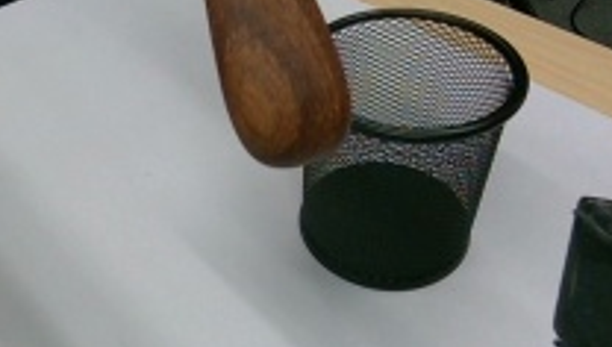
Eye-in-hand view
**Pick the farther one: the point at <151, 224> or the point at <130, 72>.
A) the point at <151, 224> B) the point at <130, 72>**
B)

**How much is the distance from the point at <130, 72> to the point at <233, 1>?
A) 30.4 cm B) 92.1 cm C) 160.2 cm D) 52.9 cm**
A)

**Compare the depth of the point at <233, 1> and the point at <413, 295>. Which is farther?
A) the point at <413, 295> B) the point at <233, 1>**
A)

